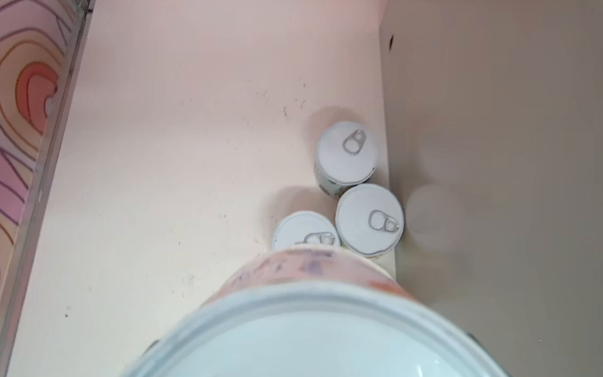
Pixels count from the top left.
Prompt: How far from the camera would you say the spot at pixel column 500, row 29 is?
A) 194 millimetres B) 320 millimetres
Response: A

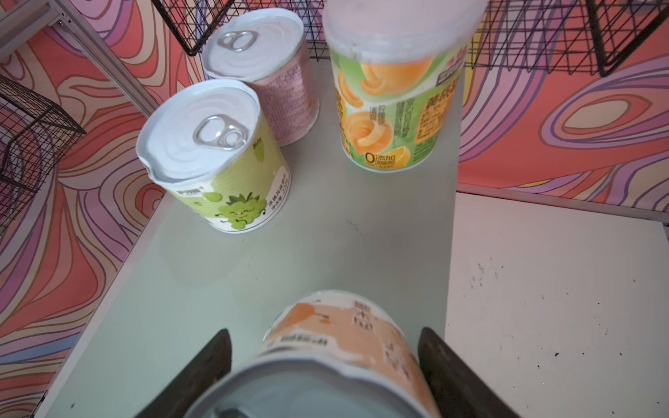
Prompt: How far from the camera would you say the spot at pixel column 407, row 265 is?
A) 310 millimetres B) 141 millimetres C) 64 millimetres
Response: B

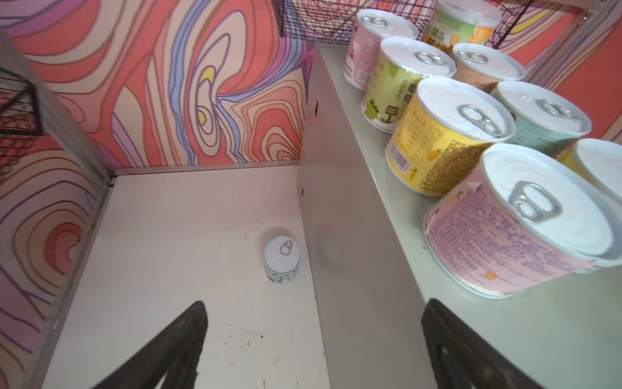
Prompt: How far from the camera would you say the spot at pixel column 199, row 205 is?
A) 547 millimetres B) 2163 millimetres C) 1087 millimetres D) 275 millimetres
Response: A

